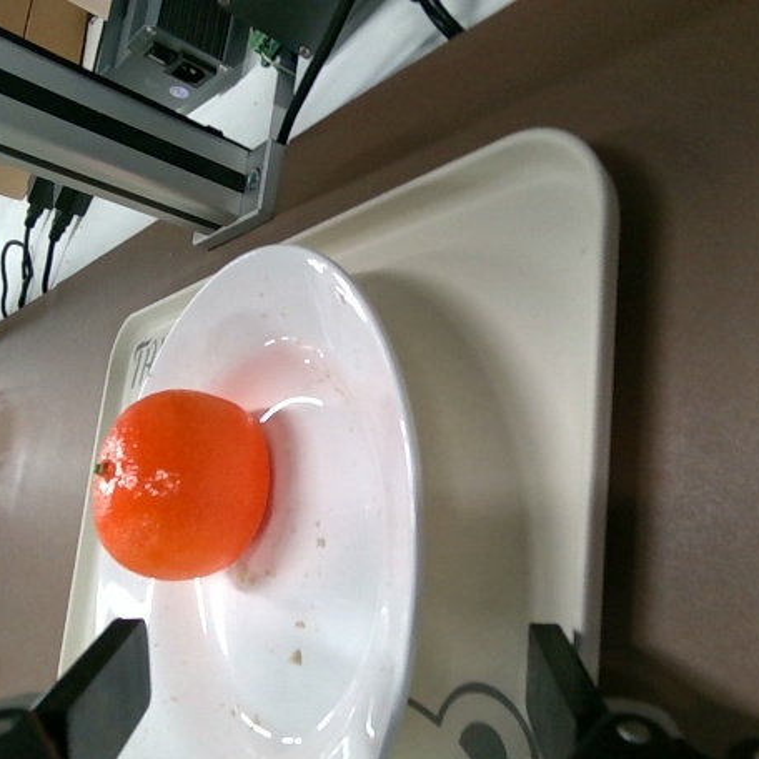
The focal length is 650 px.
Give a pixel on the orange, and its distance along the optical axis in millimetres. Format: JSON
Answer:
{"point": [180, 483], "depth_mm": 228}
